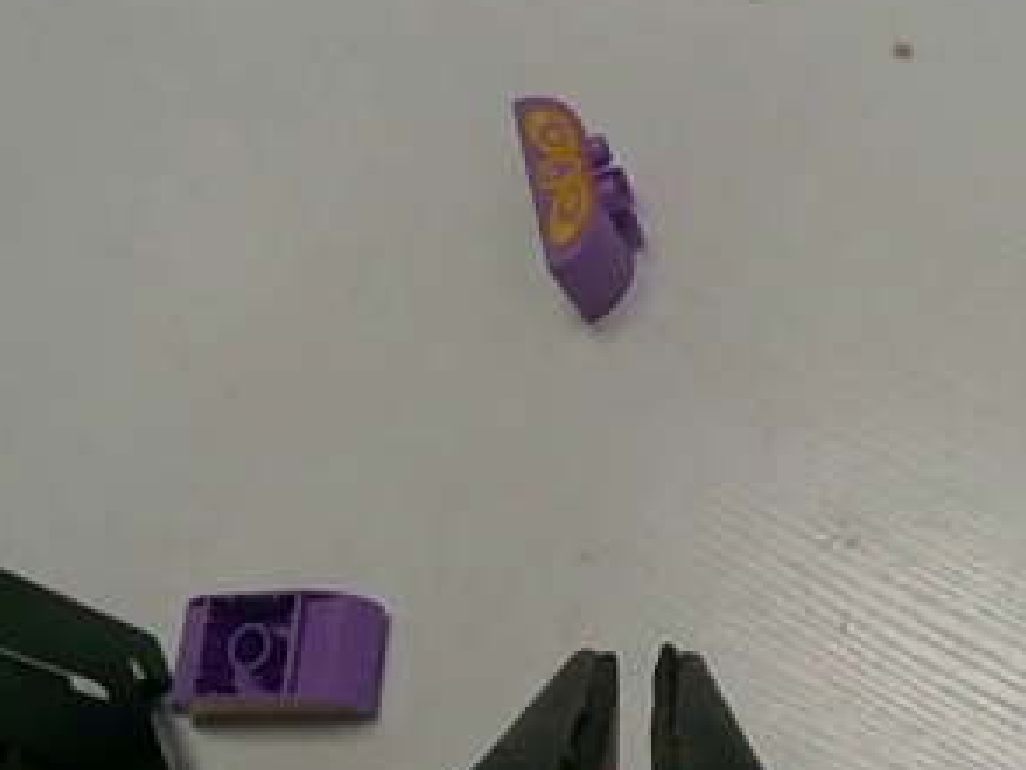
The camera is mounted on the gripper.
Question: How broad is the purple lego @ [260, 652]? Measure in cm. Roughly is fine.
Answer: 3 cm

